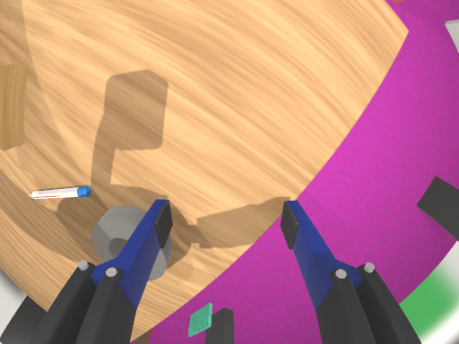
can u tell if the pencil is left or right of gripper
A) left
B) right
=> A
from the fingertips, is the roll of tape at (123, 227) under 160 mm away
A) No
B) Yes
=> B
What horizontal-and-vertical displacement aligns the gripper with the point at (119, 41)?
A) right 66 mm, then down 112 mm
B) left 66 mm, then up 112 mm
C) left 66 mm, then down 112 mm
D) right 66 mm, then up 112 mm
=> B
